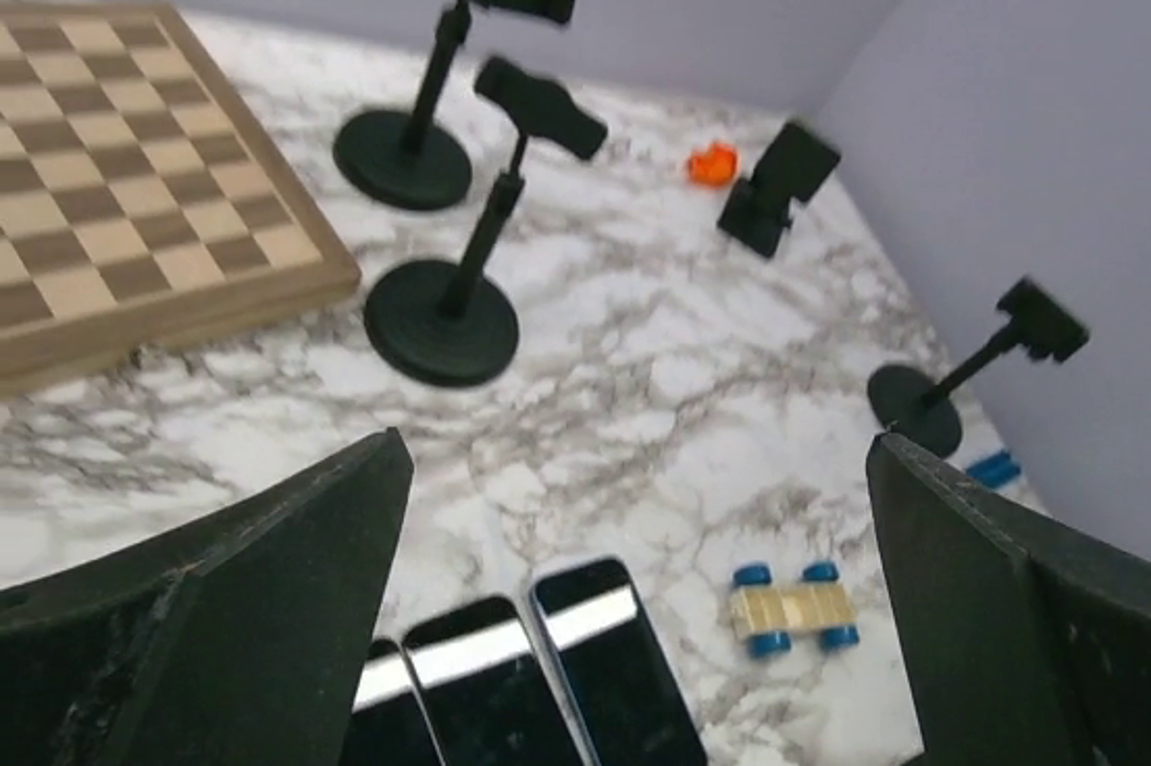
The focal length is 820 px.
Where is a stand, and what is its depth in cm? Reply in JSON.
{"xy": [912, 406], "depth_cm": 80.0}
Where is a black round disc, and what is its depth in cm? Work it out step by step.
Pixel: (446, 352)
Endpoints: (371, 289), (511, 359)
Span in pixels = sqrt((511 - 371)**2 + (359 - 289)**2) = 157 px
Actual span ~ 10.8 cm
Distance from the camera = focal length * actual span / span in pixels = 820 * 10.8 / 157 = 56.4 cm
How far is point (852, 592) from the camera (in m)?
0.644
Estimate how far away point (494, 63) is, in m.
0.440
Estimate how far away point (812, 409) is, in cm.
75.2
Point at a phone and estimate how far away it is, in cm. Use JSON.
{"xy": [646, 744], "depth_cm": 48.5}
